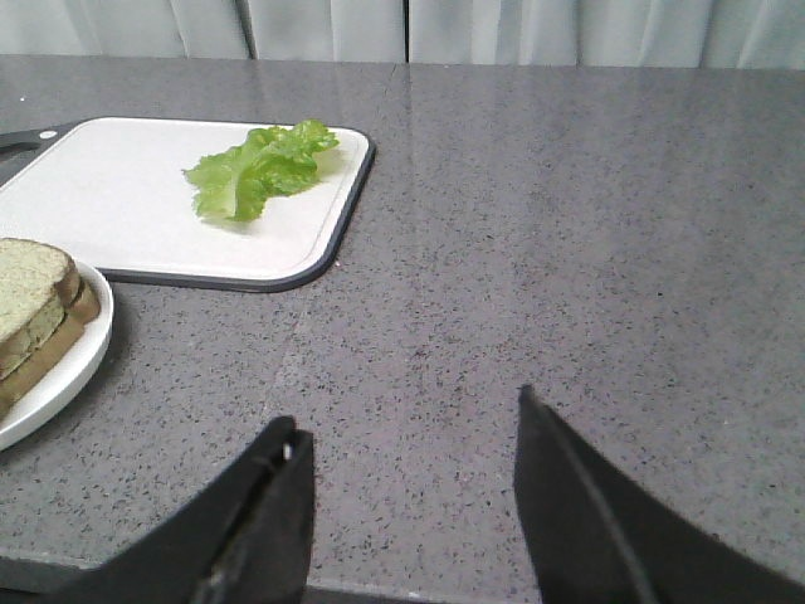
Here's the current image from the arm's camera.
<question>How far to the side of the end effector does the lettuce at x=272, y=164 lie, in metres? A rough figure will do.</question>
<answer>Estimate: 0.11 m left.</answer>
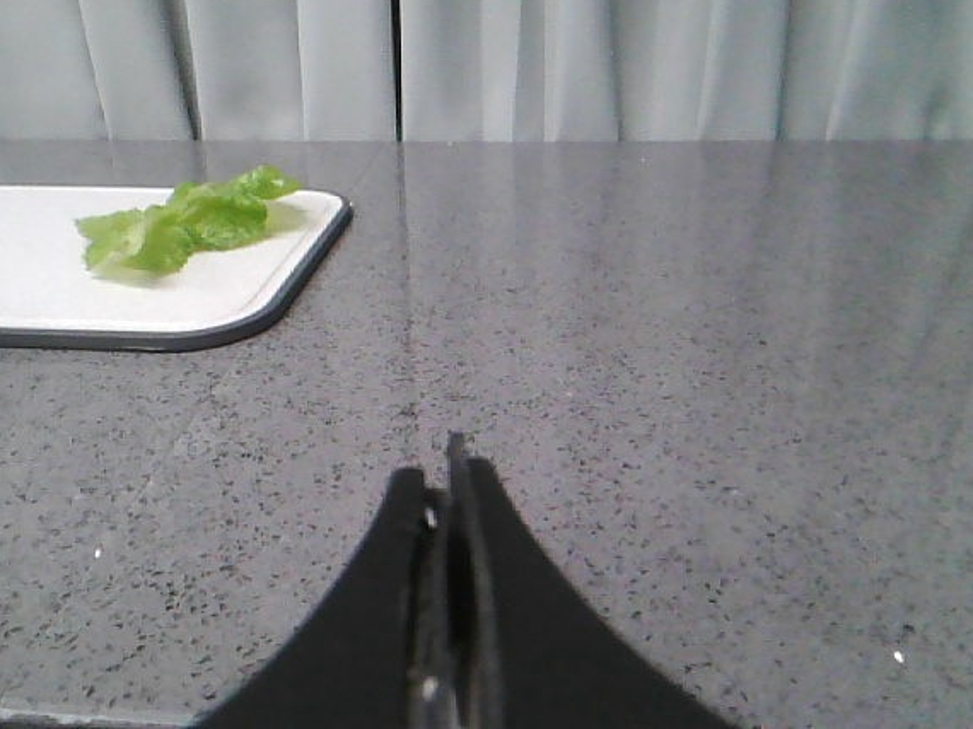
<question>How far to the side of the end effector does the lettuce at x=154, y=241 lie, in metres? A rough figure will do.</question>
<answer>Estimate: 0.16 m left.</answer>
